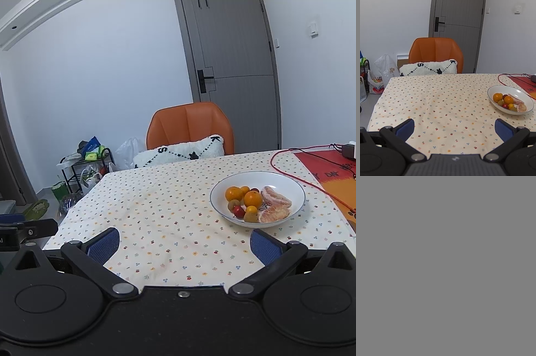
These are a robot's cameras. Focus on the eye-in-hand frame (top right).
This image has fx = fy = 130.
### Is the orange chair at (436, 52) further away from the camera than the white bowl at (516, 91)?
Yes.

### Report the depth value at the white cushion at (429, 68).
0.984 meters.

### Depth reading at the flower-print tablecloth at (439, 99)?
0.501 meters.

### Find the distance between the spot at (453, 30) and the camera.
1.894 meters.

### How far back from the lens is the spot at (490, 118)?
0.408 meters.

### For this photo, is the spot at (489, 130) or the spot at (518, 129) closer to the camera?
The spot at (518, 129).

